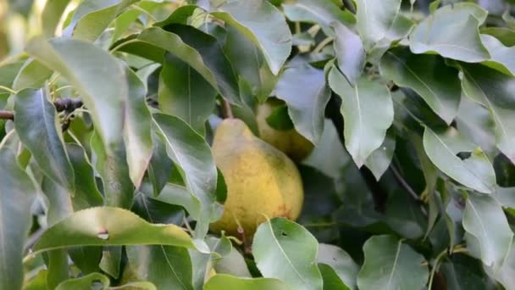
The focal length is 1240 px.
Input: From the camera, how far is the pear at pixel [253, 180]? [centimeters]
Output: Looking through the camera, the pear at pixel [253, 180] is about 86.4 cm away.
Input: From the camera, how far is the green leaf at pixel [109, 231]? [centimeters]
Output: Looking through the camera, the green leaf at pixel [109, 231] is about 71.0 cm away.
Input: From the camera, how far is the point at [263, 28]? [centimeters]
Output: Looking through the camera, the point at [263, 28] is about 79.3 cm away.
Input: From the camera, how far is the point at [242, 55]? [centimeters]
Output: Looking through the camera, the point at [242, 55] is about 82.9 cm away.
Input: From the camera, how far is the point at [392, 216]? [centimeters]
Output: Looking through the camera, the point at [392, 216] is about 98.4 cm away.
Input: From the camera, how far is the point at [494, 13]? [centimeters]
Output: Looking through the camera, the point at [494, 13] is about 99.2 cm away.
